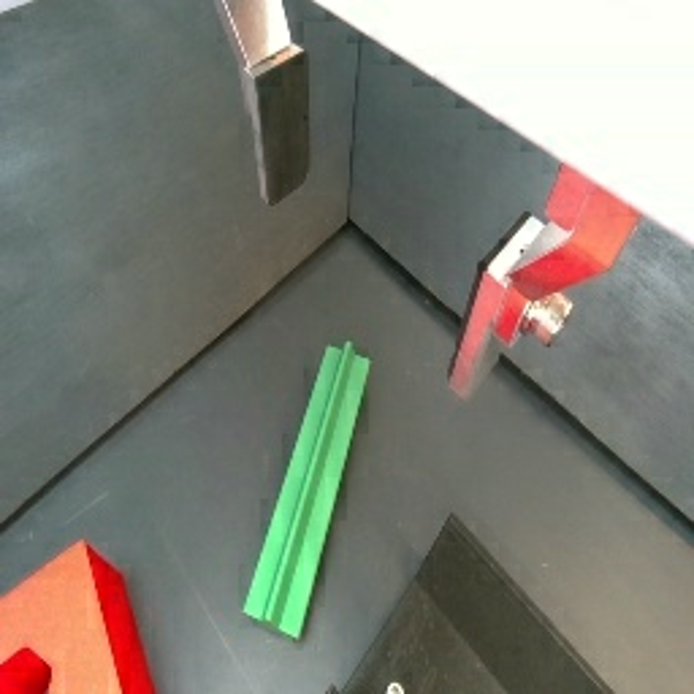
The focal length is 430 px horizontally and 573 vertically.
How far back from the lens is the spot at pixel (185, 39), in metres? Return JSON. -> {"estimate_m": 0.324}
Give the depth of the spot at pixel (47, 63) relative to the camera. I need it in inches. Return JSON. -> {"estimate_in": 11.1}
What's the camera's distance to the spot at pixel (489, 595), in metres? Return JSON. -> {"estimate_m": 0.238}
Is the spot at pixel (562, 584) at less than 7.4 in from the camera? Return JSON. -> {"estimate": false}
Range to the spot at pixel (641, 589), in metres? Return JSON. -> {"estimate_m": 0.265}
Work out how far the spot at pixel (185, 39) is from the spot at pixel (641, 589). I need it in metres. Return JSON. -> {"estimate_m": 0.430}
